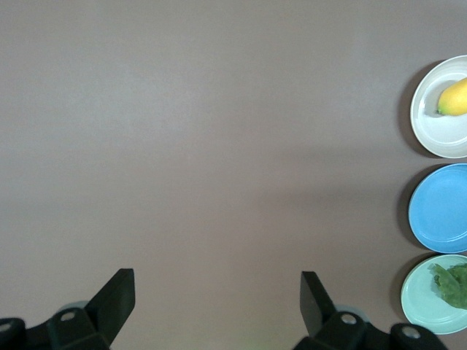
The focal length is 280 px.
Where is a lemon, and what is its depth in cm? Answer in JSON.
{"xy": [453, 98], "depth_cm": 51.6}
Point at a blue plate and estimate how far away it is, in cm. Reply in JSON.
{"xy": [438, 202], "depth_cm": 60.2}
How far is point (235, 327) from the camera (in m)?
0.665
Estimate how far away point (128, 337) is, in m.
0.670
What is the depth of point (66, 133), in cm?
58.2
